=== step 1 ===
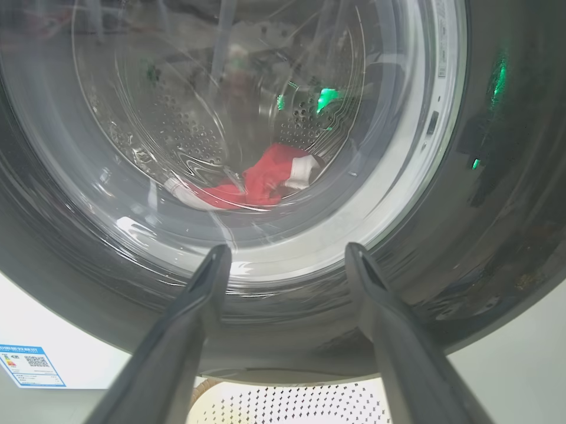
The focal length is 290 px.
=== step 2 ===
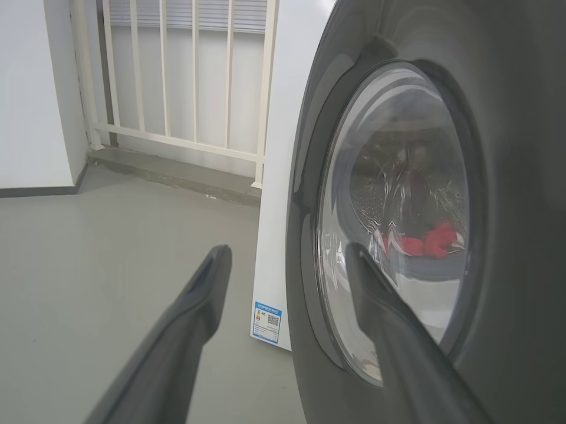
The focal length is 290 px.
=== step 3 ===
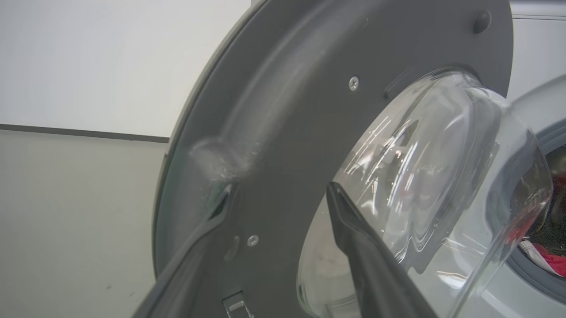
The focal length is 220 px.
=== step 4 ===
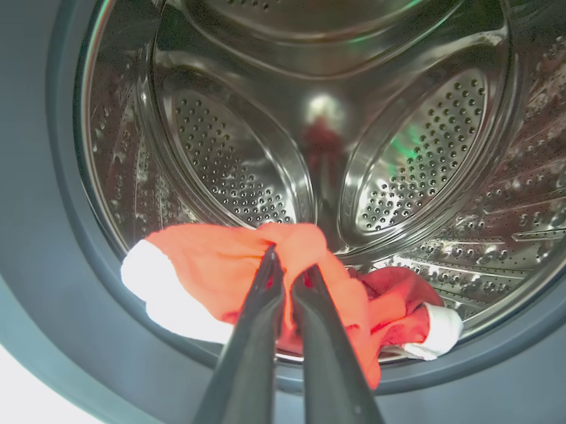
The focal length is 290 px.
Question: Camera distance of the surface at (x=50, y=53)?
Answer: About 0.148m from the camera.

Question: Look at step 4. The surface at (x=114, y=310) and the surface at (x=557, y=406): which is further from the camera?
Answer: The surface at (x=114, y=310).

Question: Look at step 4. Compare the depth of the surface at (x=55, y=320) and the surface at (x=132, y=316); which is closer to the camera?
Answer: The surface at (x=55, y=320) is nearer.

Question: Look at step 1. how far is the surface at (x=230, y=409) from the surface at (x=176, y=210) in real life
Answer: It comes to 0.293m.

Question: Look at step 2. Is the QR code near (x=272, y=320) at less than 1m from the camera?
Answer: Yes.

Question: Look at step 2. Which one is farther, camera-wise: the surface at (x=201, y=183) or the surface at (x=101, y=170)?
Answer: Looks like the surface at (x=101, y=170).

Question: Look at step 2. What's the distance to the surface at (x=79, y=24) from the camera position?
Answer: Its depth is about 1.511m.

